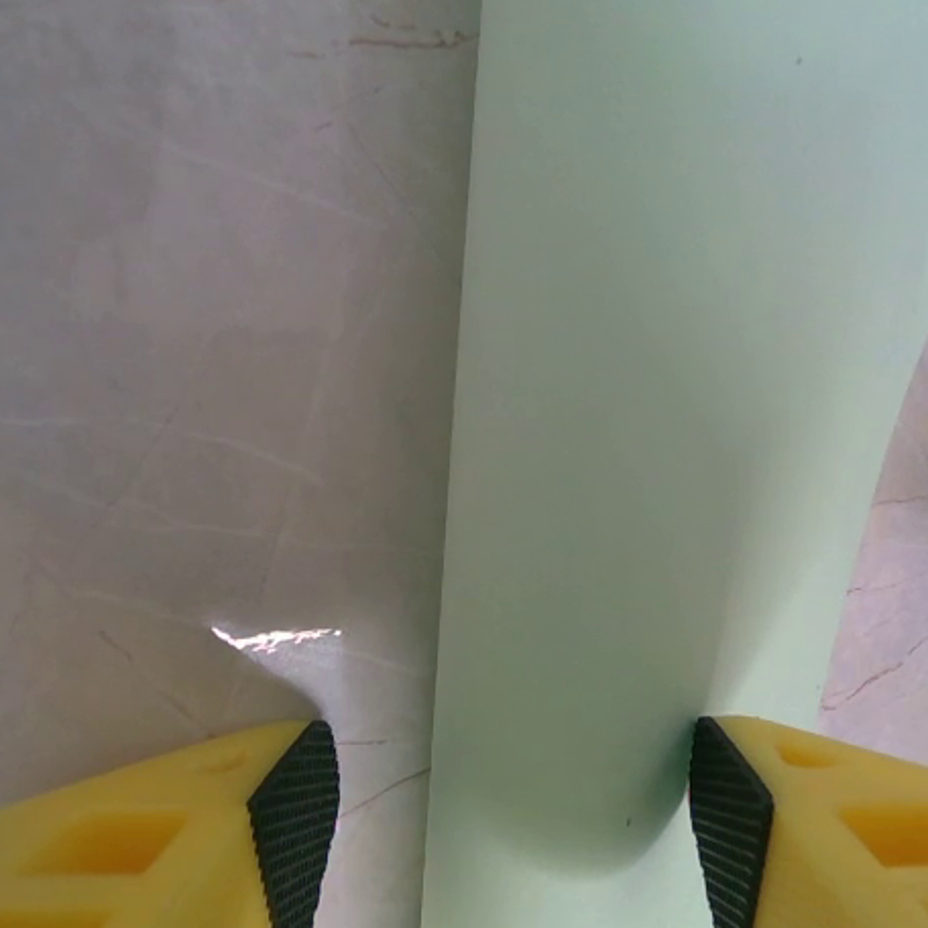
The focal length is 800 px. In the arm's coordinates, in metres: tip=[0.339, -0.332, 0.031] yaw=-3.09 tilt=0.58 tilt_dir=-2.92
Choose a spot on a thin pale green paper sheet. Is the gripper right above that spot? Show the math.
Thin pale green paper sheet: pixel (731, 155)
Where the gripper would land: (462, 707)
Error right in the image ≈ 0.037 m
Error up in the image ≈ 0.065 m
Image right, in the arm's axes = (cos(yaw), sin(yaw)) = (cos(-3.09), sin(-3.09)) = (-0.999, -0.052)
Image up, in the arm's axes = (-sin(yaw), cos(yaw)) = (0.052, -0.999)
Move = error right × image right + error up × image up = 0.037 × (-0.999, -0.052) + 0.065 × (0.052, -0.999) = (-0.034, -0.067) m
Target = tip + move = (0.339, -0.332) + (-0.034, -0.067) = (0.305, -0.399) m
Length of the move = √((-0.034)² + (-0.067)²) = 0.075 m
Lined up (within 0.02 m)? 0.075 ≥ 0.02, so no
